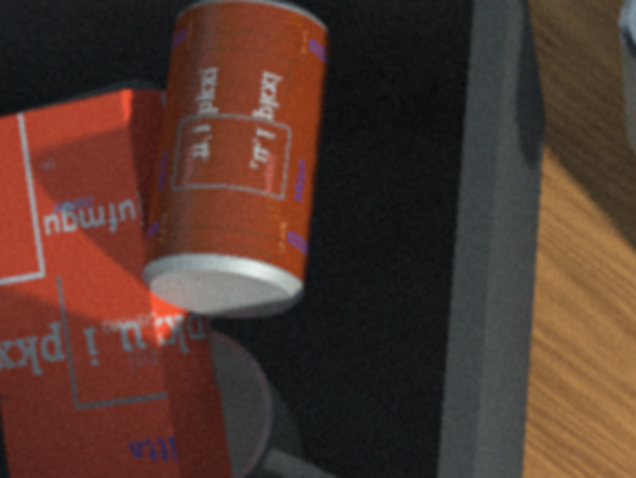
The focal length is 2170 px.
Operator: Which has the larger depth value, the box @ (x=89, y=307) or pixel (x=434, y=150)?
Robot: pixel (x=434, y=150)
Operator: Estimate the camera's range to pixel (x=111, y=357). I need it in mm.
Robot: 922 mm
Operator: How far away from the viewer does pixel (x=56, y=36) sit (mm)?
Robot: 1018 mm
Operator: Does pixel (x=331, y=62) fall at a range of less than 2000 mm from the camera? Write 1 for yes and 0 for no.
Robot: 1
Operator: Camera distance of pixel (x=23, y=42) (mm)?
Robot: 1029 mm
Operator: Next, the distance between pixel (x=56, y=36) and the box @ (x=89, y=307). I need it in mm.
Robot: 154 mm
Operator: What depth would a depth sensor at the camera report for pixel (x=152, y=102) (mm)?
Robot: 927 mm
